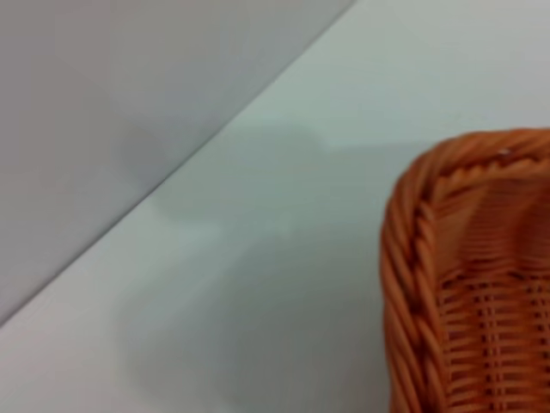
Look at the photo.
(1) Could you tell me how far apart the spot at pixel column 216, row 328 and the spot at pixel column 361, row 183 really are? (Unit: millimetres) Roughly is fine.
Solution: around 114 millimeters
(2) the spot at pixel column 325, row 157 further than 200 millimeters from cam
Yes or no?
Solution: yes
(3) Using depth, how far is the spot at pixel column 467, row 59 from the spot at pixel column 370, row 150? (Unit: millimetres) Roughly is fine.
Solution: around 80 millimeters
